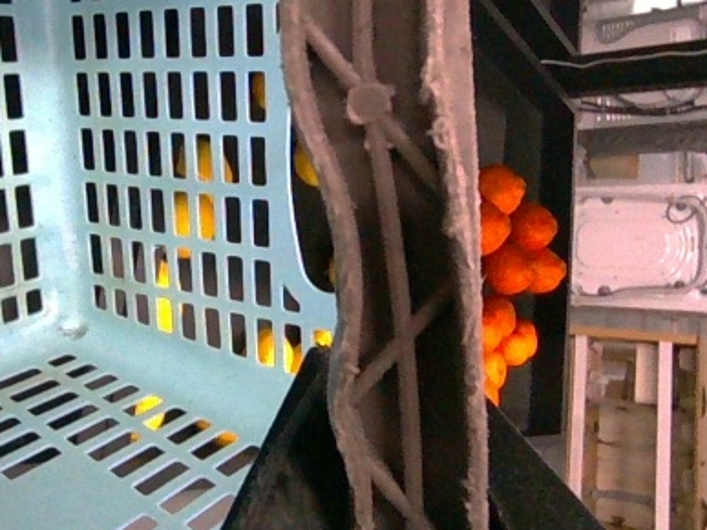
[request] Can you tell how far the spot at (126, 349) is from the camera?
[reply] Looks like 36.3 centimetres.
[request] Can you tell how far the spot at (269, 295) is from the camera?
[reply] Looks like 31.7 centimetres.
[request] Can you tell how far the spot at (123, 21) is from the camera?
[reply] Looks like 32.3 centimetres.
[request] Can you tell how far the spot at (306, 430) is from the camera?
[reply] Looks like 8.0 centimetres.
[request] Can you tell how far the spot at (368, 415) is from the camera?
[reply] Looks like 7.5 centimetres.
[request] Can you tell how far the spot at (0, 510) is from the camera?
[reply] Looks like 26.4 centimetres.
